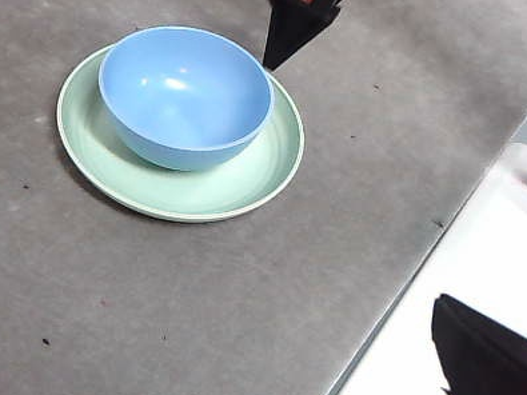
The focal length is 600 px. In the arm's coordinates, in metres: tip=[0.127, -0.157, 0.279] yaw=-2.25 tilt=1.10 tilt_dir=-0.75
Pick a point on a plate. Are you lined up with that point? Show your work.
Plate: pixel (176, 192)
Spot straight below the gripper: below the picture
Error right in the picture ≈ 0.005 m
Error up in the picture ≈ 0.238 m
Picture right, in the arm's axes = (cos(yaw), sin(yaw)) = (cos(-2.25), sin(-2.25)) = (-0.628, -0.778)
Picture up, in the arm's axes = (-sin(yaw), cos(yaw)) = (0.778, -0.628)
Move = error right * picture right + error up * picture up = 0.005 * (-0.628, -0.778) + 0.238 * (0.778, -0.628) = (0.182, -0.153) m
New position = tip + move = (0.127, -0.157) + (0.182, -0.153) = (0.309, -0.310) m
Length of the move = sqrt(0.182^2 + (-0.153)^2) = 0.238 m
Lined up (within 0.02 m)? 0.238 >= 0.02, so no
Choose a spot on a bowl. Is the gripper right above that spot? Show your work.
Bowl: pixel (184, 96)
Spot straight below the gripper: below the picture
Error right in the picture ≈ 0.009 m
Error up in the picture ≈ 0.340 m
Picture right, in the arm's axes = (cos(yaw), sin(yaw)) = (cos(-2.25), sin(-2.25)) = (-0.628, -0.778)
Picture up, in the arm's axes = (-sin(yaw), cos(yaw)) = (0.778, -0.628)
Move = error right * picture right + error up * picture up = 0.009 * (-0.628, -0.778) + 0.340 * (0.778, -0.628) = (0.259, -0.221) m
New position = tip + move = (0.127, -0.157) + (0.259, -0.221) = (0.386, -0.378) m
Length of the move = sqrt(0.259^2 + (-0.221)^2) = 0.340 m
Lined up (within 0.02 m)? 0.340 >= 0.02, so no
